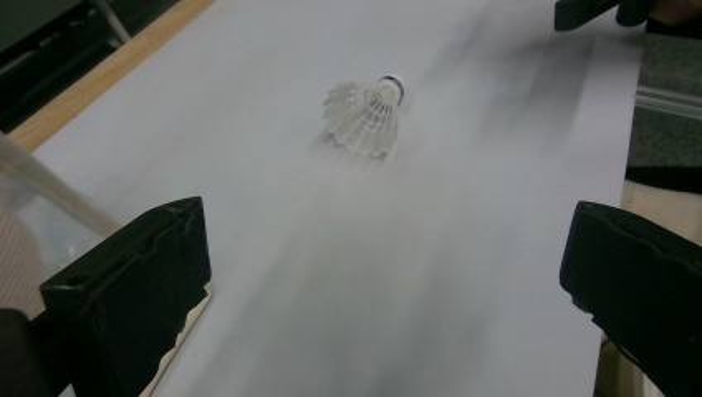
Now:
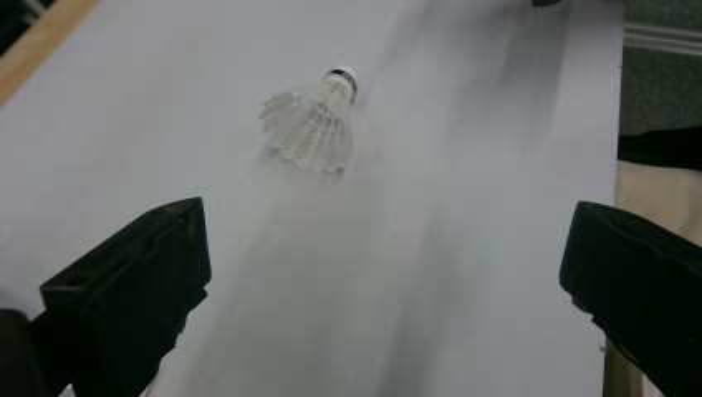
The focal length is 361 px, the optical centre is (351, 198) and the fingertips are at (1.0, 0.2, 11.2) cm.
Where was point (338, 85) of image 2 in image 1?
[389, 87]
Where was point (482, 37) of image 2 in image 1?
[514, 63]
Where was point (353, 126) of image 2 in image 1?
[398, 121]
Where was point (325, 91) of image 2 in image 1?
[379, 87]
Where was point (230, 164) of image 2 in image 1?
[291, 143]
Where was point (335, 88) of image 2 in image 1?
[387, 88]
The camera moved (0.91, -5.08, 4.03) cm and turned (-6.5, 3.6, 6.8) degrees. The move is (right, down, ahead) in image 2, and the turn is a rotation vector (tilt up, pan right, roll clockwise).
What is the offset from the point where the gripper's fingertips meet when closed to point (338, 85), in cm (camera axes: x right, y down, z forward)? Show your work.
Match in image 1: (389, 87)
Lens distortion: small
Without the rotation = (389, 87) rotated by (6.5, -3.6, -6.8) degrees = (351, 38)
Shift in y = 38 - 85 = -47 px
Pixels from centre = 38 - 198 = -160 px
Depth = (focal length * move down - pixels from centre * move ahead) / shift = (361 * (-5.08) - (-160) * 4.03) / (-47) = (-1833.88 - (-644.8)) / (-47) = -1189.08 / (-47) = 25.3 cm
Right of the camera = (x - centre x) * depth / focal length = (338 - 351) * 25.3 / 361 = -0.9 cm
Down from the camera = (y - centre y) * depth / focal length = (85 - 198) * 25.3 / 361 = -7.9 cm
Offset = (right, down, depth) - fingertips = (-0.9, -7.9, 25.3) - (1.0, 0.2, 11.2) = (-1.9, -8.1, 14.1) cm
Between the fingers? no
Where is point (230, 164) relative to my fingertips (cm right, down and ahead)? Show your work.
Match in image 1: (291, 143)
Lens distortion: small
Without the rotation = (291, 143) rotated by (6.5, -3.6, -6.8) degrees = (257, 108)
Shift in y = 108 - 164 = -56 px
Pixels from centre = 108 - 198 = -90 px
Depth = (focal length * move down - pixels from centre * move ahead) / shift = (361 * (-5.08) - (-90) * 4.03) / (-56) = (-1833.88 - (-362.7)) / (-56) = -1471.18 / (-56) = 26.3 cm
Right of the camera = (x - centre x) * depth / focal length = (230 - 351) * 26.3 / 361 = -8.8 cm
Down from the camera = (y - centre y) * depth / focal length = (164 - 198) * 26.3 / 361 = -2.5 cm
Offset = (right, down, depth) - fingertips = (-8.8, -2.5, 26.3) - (1.0, 0.2, 11.2) = (-9.8, -2.7, 15.1) cm
Between the fingers? no
